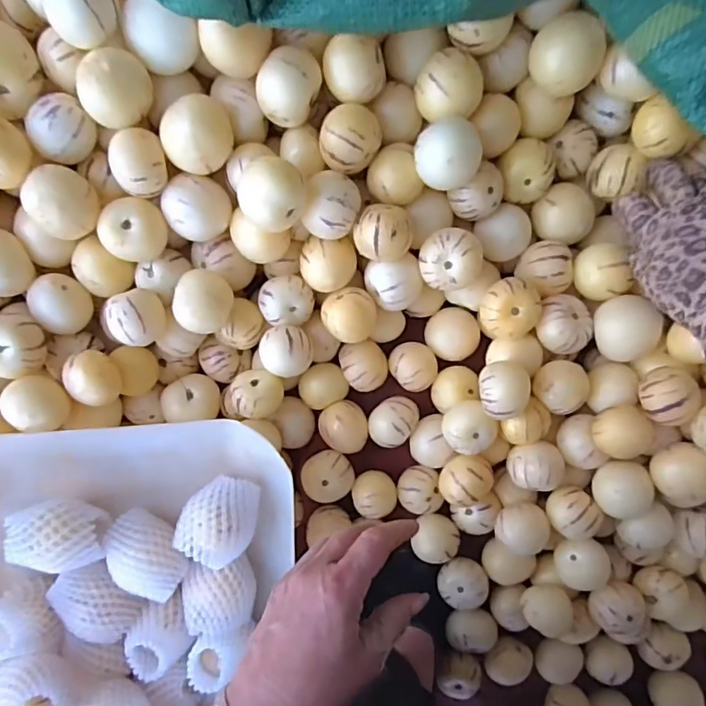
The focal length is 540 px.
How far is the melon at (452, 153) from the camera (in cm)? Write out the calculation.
Opposite edges: (448, 116), (448, 192)
Actual size ≈ 5.8 cm
Apparent size = 192 − 116 = 76 px
Depth = focal length × actual size ÷ apparent size = 540 × 5.8 ÷ 76 = 41.2 cm
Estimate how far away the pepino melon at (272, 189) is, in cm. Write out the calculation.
Opposite edges: (272, 155), (272, 232)
Actual size ≈ 5.9 cm
Apparent size = 232 − 155 = 77 px
Depth = focal length × actual size ÷ apparent size = 540 × 5.9 ÷ 77 = 41.4 cm
